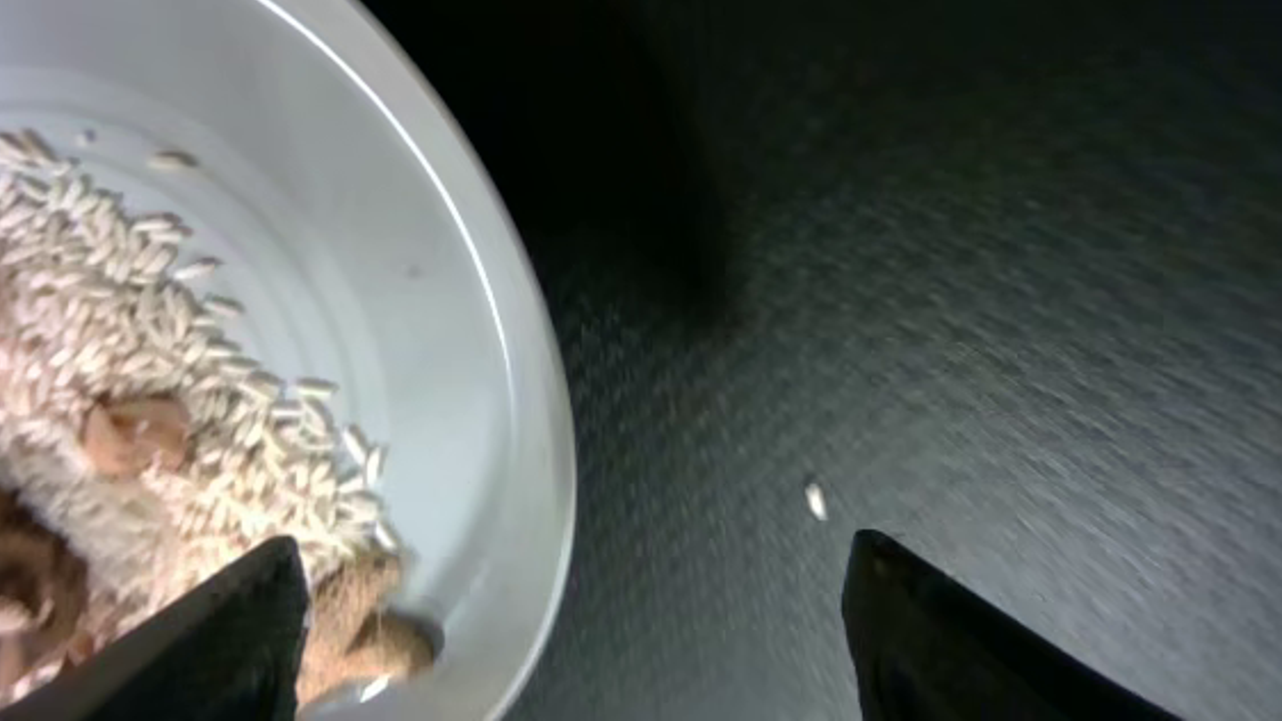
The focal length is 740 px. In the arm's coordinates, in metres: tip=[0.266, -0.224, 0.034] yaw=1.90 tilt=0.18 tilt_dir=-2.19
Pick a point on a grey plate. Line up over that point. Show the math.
Grey plate: pixel (135, 21)
Where the gripper would land: (600, 437)
Gap right in the picture ≈ -0.073 m
Gap up in the picture ≈ 0.069 m
Picture right, in the arm's axes = (cos(yaw), sin(yaw)) = (cos(1.90), sin(1.90)) = (-0.323, 0.946)
Picture up, in the arm's axes = (-sin(yaw), cos(yaw)) = (-0.946, -0.323)
Move = gap right × picture right + gap up × picture up = -0.073 × (-0.323, 0.946) + 0.069 × (-0.946, -0.323) = (-0.042, -0.091) m
Target = tip + move = (0.266, -0.224) + (-0.042, -0.091) = (0.224, -0.315) m
Length of the move = √((-0.042)² + (-0.091)²) = 0.100 m
Lined up before moving (within 0.02 m)? 0.100 ≥ 0.02, so no
